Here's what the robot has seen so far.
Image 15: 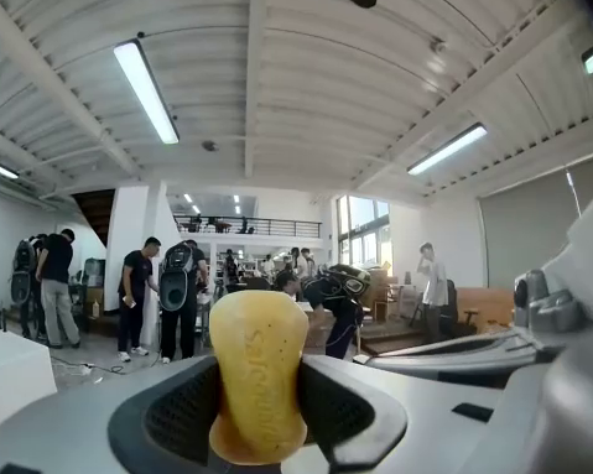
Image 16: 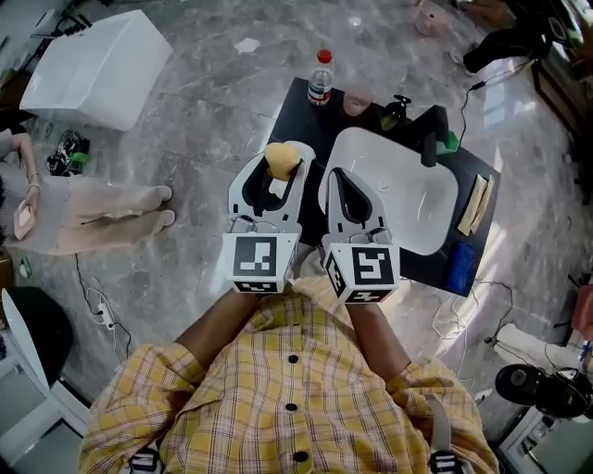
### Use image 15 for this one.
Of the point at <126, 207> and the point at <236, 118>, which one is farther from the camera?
The point at <126, 207>

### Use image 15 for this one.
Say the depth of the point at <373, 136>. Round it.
2.6 metres

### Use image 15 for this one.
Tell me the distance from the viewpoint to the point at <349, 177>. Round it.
3.7 metres

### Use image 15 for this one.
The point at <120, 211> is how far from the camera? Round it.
2.5 metres

